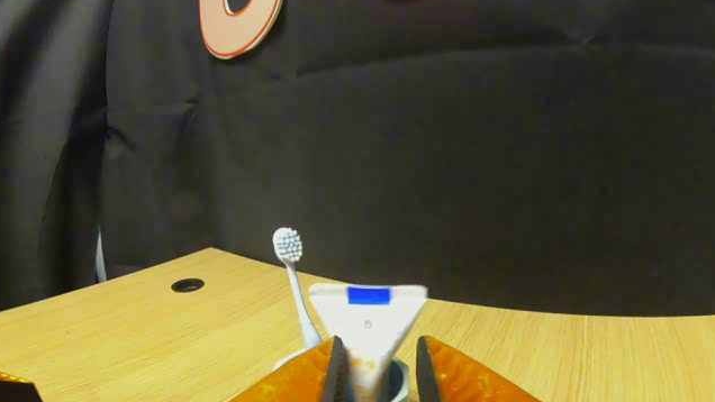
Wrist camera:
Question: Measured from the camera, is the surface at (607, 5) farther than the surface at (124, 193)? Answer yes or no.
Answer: No.

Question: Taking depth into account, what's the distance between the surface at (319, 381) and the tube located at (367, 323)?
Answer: 4.7 cm.

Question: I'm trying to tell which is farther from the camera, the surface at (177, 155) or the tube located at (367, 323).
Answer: The surface at (177, 155).

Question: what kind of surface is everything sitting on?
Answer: A light wood-grain table with a black curtain behind it.

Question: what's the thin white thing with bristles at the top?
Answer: a toothbrush

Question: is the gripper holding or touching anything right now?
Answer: The orange fingers are on either side of a white tube with a blue patch, but it's not clear if they're touching it.

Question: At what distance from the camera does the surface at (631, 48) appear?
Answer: 19.1 cm.

